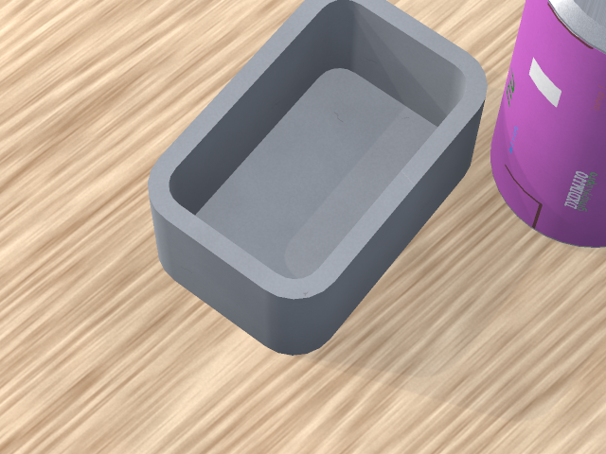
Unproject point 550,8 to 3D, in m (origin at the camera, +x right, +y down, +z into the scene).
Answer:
(0.068, -0.060, 0.444)

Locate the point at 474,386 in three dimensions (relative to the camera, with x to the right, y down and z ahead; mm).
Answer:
(55, 51, 518)

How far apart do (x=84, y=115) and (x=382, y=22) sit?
11.1 centimetres

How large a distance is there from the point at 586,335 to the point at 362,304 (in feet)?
0.242

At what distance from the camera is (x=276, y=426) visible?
51.2 centimetres

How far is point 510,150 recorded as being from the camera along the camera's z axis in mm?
518

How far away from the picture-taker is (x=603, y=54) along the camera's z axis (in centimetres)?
43.7

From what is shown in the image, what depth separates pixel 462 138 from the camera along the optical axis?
0.516 meters

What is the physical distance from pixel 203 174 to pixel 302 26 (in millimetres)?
58

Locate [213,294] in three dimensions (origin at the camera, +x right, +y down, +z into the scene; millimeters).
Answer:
(-29, 22, 518)

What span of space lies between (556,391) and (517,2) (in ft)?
0.490

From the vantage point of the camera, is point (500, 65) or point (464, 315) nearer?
point (464, 315)

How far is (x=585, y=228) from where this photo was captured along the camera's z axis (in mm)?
524

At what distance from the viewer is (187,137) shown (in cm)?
50.5

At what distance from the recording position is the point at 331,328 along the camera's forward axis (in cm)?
51.8

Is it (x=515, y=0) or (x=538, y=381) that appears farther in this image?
(x=515, y=0)

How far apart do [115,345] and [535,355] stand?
136 mm

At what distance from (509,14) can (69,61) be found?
0.158m

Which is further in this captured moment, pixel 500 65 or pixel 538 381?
pixel 500 65

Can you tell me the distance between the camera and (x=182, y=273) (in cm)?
52.3

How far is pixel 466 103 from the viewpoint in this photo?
1.679ft
